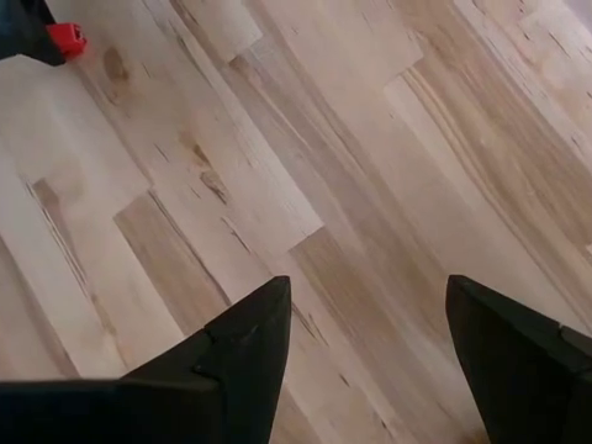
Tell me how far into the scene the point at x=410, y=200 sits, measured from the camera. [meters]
About 0.270 meters.

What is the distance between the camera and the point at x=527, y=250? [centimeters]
It's 24.9 centimeters away.

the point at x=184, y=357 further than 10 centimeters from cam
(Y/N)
N

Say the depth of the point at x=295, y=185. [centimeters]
Depth: 29.0 centimeters.

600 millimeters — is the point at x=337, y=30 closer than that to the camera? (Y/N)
Y

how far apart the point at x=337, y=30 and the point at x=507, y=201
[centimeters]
I get 17.2 centimeters.

